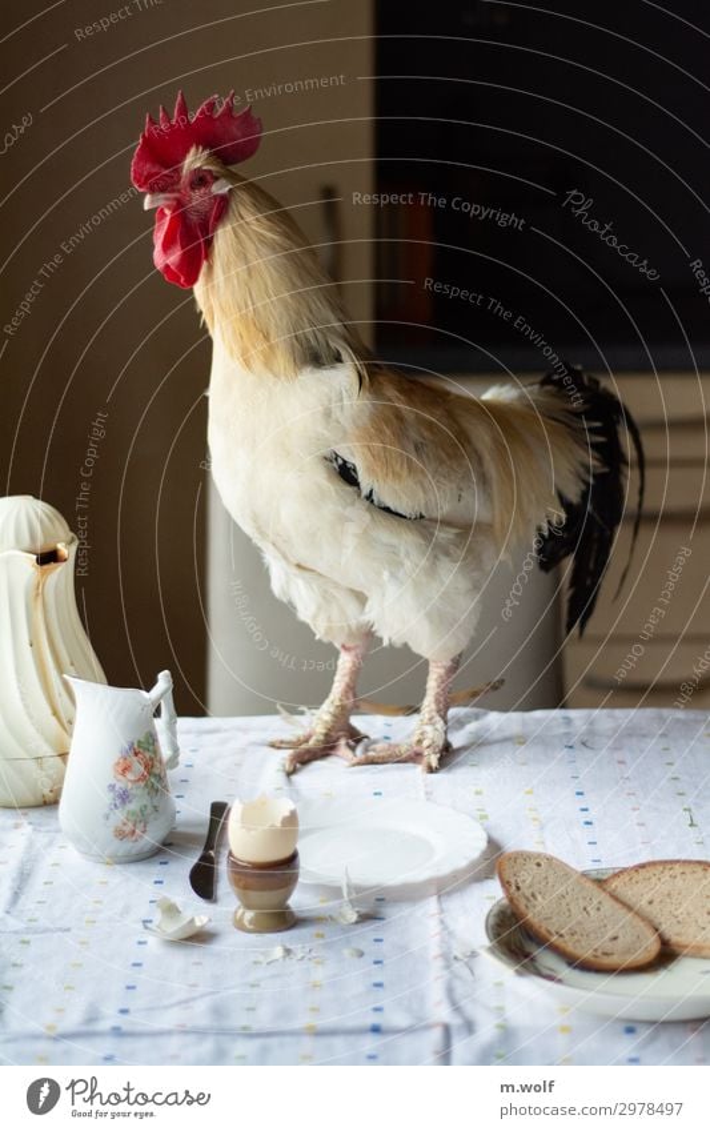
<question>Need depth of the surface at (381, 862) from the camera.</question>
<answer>125.5 cm.</answer>
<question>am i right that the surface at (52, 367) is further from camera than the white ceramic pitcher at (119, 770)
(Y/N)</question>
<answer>Y.</answer>
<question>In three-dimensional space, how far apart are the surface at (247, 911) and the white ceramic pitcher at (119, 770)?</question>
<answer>15.1 cm.</answer>
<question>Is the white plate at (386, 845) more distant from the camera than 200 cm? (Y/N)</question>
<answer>N.</answer>
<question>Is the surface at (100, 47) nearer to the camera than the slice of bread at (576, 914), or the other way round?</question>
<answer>The slice of bread at (576, 914).</answer>
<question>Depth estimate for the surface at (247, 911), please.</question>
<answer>116.9 cm.</answer>
